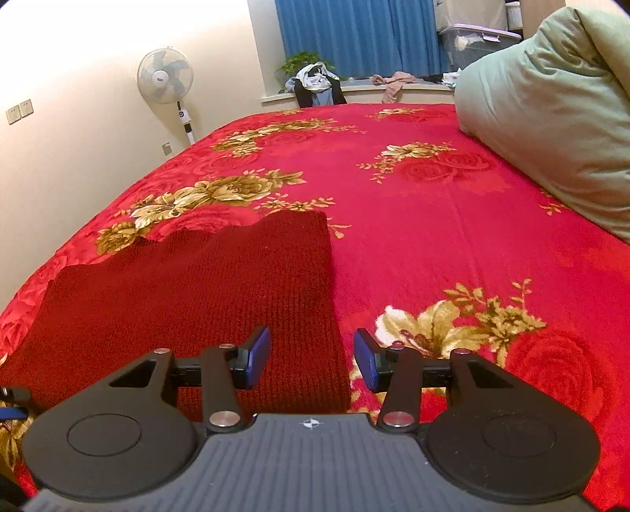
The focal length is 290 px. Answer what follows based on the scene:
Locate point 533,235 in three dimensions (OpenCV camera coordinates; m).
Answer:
(0.363, -0.046, 0.379)

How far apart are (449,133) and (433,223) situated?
2.023 ft

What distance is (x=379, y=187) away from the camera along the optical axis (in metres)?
0.561

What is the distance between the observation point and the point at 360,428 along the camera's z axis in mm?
55

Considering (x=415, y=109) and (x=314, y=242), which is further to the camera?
(x=415, y=109)

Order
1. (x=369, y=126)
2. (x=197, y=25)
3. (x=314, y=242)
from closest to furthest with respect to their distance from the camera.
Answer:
(x=314, y=242), (x=369, y=126), (x=197, y=25)

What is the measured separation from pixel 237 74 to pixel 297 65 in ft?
1.575

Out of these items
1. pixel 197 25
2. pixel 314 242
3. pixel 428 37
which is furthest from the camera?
pixel 428 37

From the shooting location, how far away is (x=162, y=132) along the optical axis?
195.4cm

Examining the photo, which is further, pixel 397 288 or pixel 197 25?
pixel 197 25

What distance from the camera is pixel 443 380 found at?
82 millimetres

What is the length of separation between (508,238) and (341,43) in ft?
8.283

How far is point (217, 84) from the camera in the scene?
1.837 m

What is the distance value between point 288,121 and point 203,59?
4.052 feet

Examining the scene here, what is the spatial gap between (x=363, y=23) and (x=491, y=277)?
8.515ft

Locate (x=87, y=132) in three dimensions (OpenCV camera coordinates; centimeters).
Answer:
(-138.6, -80.8, 129.3)

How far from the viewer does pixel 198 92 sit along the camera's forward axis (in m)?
1.867

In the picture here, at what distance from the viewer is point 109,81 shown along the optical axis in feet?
4.390

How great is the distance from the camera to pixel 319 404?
20.7cm

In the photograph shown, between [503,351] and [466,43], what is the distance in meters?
2.114

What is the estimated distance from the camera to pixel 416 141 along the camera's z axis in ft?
2.593

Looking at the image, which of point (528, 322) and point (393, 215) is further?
point (393, 215)

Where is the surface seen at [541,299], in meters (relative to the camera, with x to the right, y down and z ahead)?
(0.283, 0.045, 0.278)
